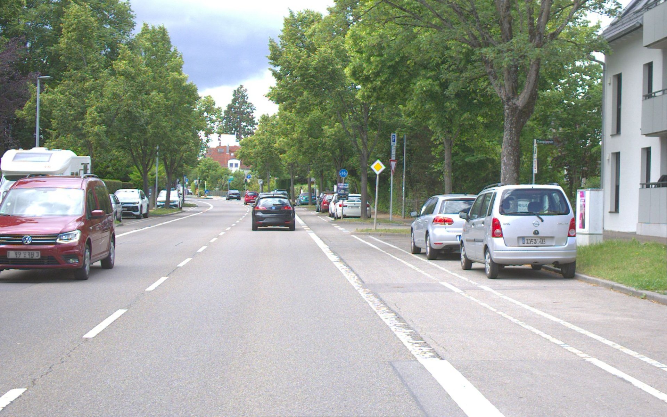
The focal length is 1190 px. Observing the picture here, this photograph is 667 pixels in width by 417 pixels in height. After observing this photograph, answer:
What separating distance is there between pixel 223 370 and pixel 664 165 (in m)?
31.0

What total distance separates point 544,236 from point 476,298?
3.81m

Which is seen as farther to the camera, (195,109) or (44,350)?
(195,109)

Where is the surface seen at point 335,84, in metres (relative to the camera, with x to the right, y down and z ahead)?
(0.17, -5.51, 55.09)

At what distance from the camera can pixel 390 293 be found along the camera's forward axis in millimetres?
18192

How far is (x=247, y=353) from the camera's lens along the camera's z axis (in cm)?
1132

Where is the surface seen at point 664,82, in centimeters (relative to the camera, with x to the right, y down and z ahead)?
(1087, -393, 3888)

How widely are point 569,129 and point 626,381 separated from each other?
51278 mm

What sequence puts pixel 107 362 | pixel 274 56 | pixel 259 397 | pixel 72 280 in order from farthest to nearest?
pixel 274 56
pixel 72 280
pixel 107 362
pixel 259 397

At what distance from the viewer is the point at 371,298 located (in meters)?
17.3

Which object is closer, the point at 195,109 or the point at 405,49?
the point at 405,49

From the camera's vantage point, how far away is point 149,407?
864 cm

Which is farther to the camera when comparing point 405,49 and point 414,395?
point 405,49

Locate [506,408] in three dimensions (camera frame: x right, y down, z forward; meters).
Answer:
(1.26, 1.45, 8.53)

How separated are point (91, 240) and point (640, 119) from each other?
2602 cm

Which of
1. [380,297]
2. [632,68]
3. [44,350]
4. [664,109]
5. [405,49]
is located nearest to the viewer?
[44,350]

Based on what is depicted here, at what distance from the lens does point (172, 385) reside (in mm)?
9452

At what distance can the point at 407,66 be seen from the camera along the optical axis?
42.1 m

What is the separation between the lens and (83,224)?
2053 cm

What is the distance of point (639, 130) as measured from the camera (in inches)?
1636

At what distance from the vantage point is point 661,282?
1778cm

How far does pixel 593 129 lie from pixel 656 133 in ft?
62.1

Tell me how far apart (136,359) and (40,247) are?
9526mm
